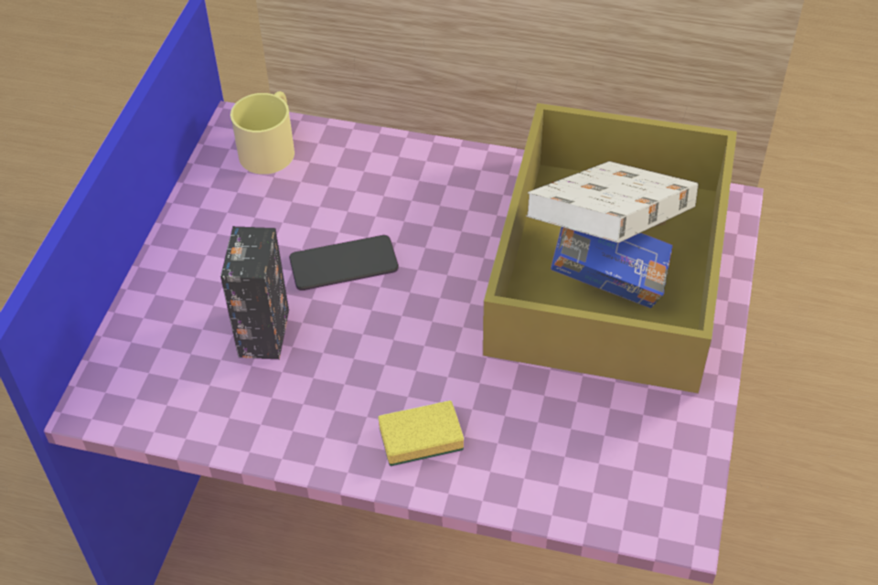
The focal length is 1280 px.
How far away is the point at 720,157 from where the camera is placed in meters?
1.927

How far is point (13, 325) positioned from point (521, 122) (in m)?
1.075

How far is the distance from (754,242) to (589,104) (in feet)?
1.585

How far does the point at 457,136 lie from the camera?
2.405m

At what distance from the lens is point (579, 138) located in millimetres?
1962

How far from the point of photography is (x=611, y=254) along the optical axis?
1.775m

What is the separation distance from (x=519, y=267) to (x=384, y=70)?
0.612m

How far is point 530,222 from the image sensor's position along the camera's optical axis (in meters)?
1.944

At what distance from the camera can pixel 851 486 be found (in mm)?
2346

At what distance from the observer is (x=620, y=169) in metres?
1.855

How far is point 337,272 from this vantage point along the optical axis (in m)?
1.877

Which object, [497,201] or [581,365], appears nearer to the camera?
[581,365]

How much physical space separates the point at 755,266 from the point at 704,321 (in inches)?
42.50

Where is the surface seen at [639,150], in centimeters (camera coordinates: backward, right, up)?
(-195.2, 30.6, 21.7)

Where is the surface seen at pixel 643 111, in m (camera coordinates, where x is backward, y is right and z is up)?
(-2.248, 0.359, 0.319)

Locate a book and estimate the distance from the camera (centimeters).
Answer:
[612, 201], 171.4 centimeters

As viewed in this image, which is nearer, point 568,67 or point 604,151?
point 604,151

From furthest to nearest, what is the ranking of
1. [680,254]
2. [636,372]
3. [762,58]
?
[762,58] > [680,254] > [636,372]
